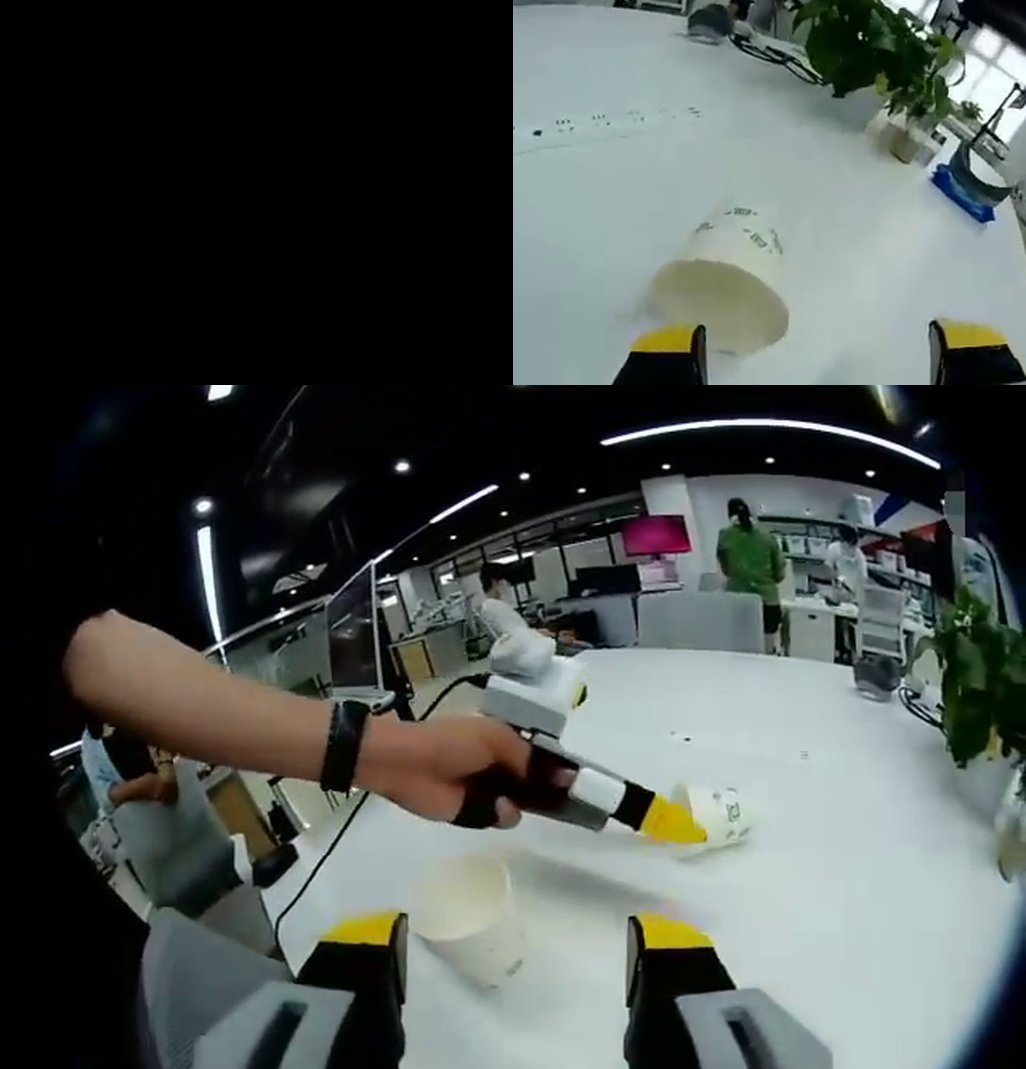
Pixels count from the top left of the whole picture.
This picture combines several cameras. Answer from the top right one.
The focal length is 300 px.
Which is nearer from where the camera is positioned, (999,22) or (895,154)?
(895,154)

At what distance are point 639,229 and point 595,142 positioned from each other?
11.0 centimetres

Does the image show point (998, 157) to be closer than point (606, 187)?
No

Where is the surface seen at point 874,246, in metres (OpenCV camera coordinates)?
(0.113, 0.059, 0.308)

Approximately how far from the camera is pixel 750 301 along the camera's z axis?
5.43 inches

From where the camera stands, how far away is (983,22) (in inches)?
147.78

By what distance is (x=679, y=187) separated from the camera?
10.02 inches

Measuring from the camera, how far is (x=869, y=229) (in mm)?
329

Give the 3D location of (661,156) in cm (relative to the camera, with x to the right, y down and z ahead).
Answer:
(-10.6, -3.5, 27.8)

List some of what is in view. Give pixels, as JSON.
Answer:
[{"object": "white round table", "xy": [527, 216]}]

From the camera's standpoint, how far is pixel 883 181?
454mm

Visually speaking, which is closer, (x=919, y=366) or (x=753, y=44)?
(x=919, y=366)

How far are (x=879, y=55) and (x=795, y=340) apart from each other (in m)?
0.475

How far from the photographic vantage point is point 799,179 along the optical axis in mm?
349

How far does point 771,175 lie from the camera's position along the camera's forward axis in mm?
332

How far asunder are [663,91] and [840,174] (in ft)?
0.902

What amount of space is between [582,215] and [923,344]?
30.1 centimetres

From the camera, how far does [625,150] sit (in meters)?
0.258
